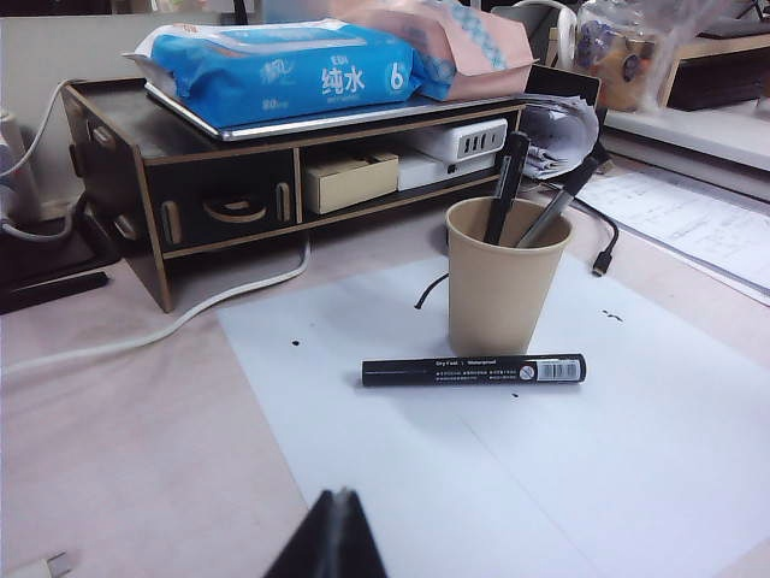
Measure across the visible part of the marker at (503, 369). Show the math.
Actual span ≈ 13.8 cm
Endpoints: (361, 372), (586, 368)
Span in the image = √((586 - 361)² + (372 - 368)²) = 225 px
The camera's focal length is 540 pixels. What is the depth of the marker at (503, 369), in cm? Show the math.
Depth = focal length × actual span / span in the image = 540 × 13.8 / 225 = 33.1 cm
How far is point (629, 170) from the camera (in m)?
0.71
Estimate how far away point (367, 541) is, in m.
0.25
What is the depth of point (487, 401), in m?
0.33
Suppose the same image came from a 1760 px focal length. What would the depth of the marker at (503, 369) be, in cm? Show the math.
Depth = focal length × actual span / span in the image = 1760 × 13.8 / 225 = 107.9 cm
